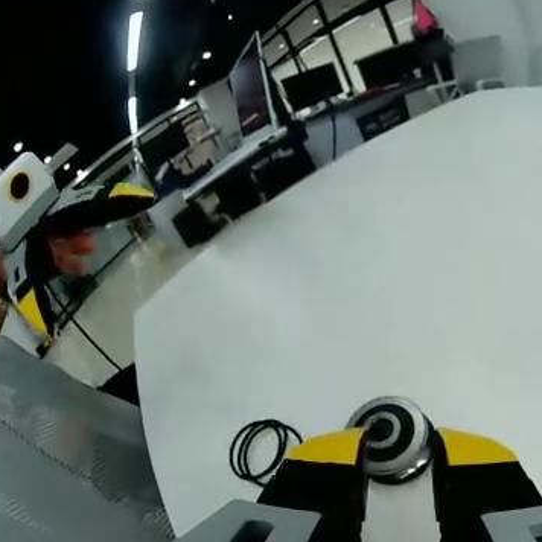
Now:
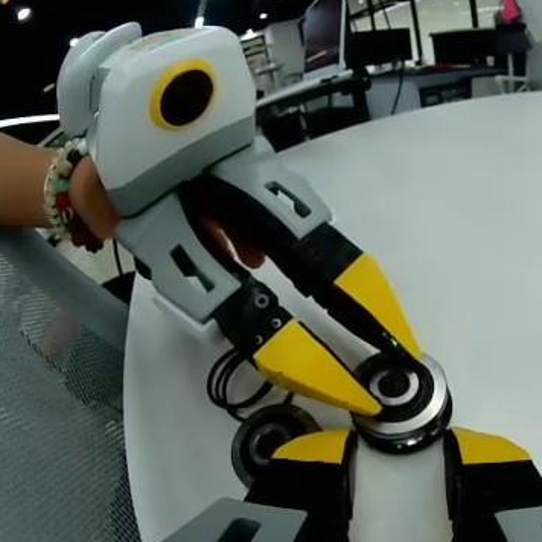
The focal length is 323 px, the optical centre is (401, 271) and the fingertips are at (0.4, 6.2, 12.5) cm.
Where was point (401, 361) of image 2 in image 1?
[384, 407]
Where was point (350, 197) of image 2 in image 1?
[314, 255]
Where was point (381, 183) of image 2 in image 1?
[339, 235]
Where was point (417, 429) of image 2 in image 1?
[404, 464]
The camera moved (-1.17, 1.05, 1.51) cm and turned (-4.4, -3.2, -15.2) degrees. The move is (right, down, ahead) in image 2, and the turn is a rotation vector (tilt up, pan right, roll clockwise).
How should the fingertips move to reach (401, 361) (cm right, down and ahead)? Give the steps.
Same point in image 1: (384, 407)
Lens distortion: too large to triangulate
Depth ≈ 13.1 cm
Right of the camera = (x - centre x) * depth / focal length = (401 - 401) * 13.1 / 323 = 0.0 cm
Down from the camera = (y - centre y) * depth / focal length = (361 - 271) * 13.1 / 323 = 3.7 cm
Offset = (right, down, depth) - fingertips = (0.0, 3.7, 13.1) - (0.4, 6.2, 12.5) = (-0.4, -2.5, 0.6) cm
Between the fingers? no
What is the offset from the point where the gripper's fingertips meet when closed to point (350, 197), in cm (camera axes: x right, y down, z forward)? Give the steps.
Same point in image 1: (314, 255)
Lens distortion: small
Corrected for the turn = (314, 255) rotated by (4.4, 3.2, 15.2) degrees = (343, 211)
Disparity in y = 211 - 197 = 14 px
Pixels from centre = 211 - 271 = -60 px
Depth = (focal length * move down - pixels from centre * move ahead) / disparity = (323 * 1.05 - (-60) * 1.51) / 14 = (339.15 - (-90.6)) / 14 = 429.75 / 14 = 30.7 cm
Right of the camera ≈ -4.9 cm
Down from the camera ≈ -7.3 cm
Offset = (right, down, depth) - fingertips = (-4.9, -7.3, 30.7) - (0.4, 6.2, 12.5) = (-5.3, -13.5, 18.2) cm
Between the fingers? no
